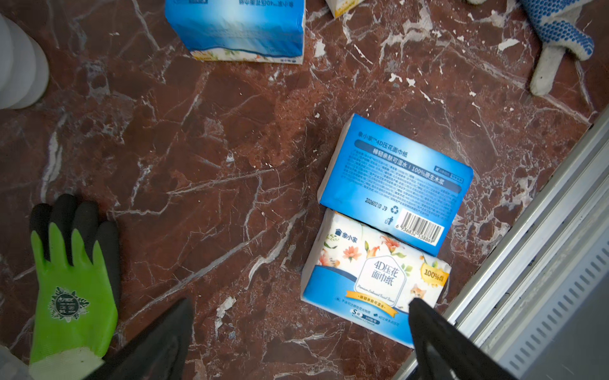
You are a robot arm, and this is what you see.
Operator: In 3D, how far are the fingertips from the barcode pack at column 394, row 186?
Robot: That's about 5.9 inches.
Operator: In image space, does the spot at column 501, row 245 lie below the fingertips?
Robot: No.
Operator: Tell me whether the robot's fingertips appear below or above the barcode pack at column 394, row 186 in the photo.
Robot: In the photo, the robot's fingertips are below the barcode pack at column 394, row 186.
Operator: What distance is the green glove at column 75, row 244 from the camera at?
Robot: Close to 10.0 inches.
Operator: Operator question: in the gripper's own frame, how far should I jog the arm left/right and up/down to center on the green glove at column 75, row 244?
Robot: The gripper should go 10.7 inches left and 3.2 inches down.
